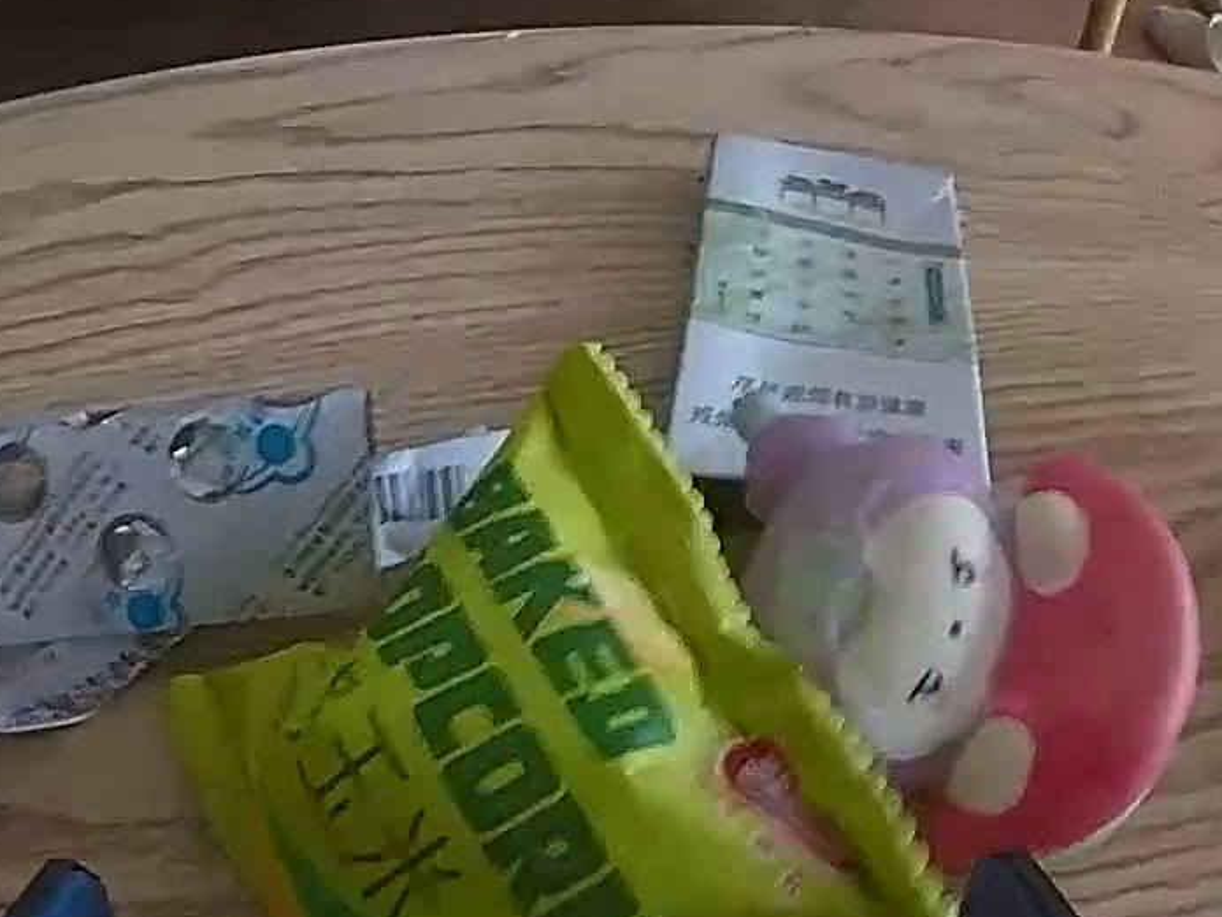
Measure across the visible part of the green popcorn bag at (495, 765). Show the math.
Actual span ~ 6.3 cm
Opposite edges: (245, 887), (760, 636)
Apparent span = sqrt((760 - 245)**2 + (887 - 636)**2) = 573 px
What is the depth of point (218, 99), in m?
0.254
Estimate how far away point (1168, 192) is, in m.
0.254
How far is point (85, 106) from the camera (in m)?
0.253
